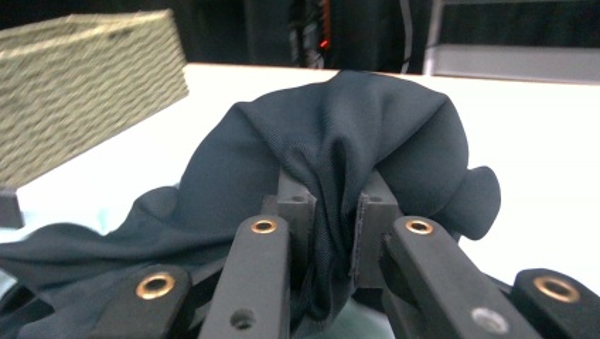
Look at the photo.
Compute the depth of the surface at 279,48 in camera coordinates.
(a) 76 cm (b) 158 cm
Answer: b
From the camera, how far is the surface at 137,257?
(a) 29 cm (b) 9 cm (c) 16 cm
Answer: c
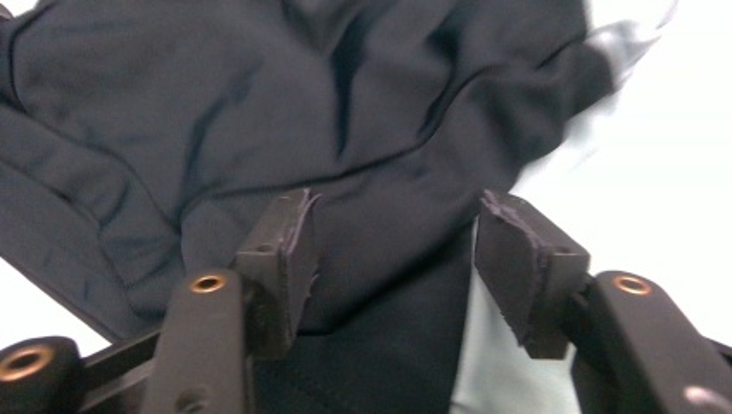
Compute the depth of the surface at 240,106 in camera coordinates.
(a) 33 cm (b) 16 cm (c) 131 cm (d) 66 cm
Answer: b
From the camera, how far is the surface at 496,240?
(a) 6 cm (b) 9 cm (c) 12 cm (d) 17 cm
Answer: b
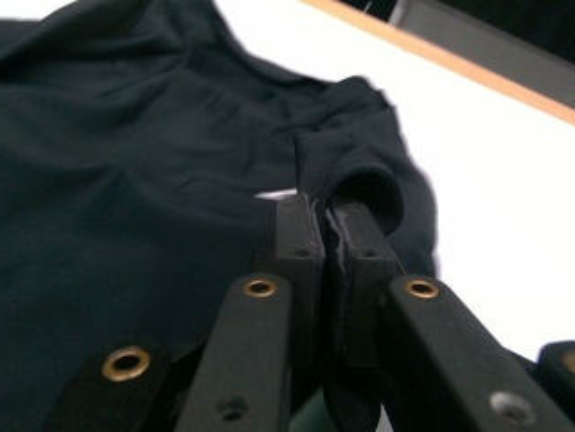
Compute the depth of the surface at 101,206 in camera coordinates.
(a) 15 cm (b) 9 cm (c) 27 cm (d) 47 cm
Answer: a
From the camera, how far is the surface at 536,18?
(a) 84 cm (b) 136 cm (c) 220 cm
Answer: b
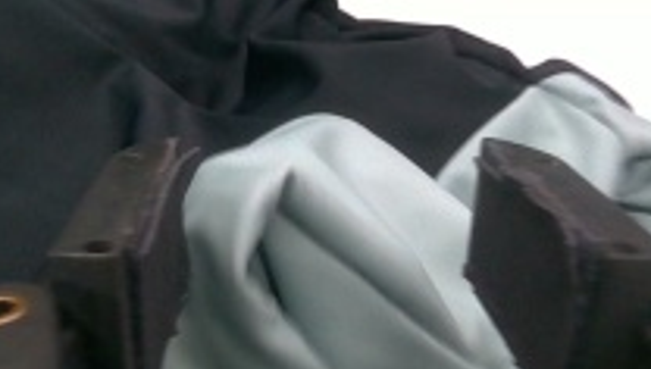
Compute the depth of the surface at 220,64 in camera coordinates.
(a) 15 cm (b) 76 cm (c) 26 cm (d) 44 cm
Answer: c
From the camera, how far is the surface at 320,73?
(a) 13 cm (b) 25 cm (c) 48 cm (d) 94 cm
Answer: b
